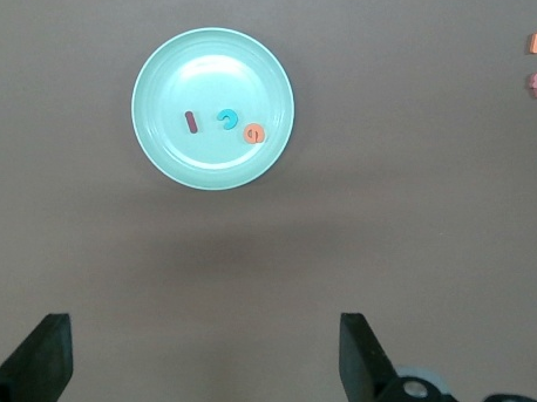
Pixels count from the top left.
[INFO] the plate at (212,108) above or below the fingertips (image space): Above
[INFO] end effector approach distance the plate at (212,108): 16.3 inches
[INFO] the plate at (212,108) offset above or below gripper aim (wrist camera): Up by 3.2 inches
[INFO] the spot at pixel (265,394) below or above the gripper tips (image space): Below
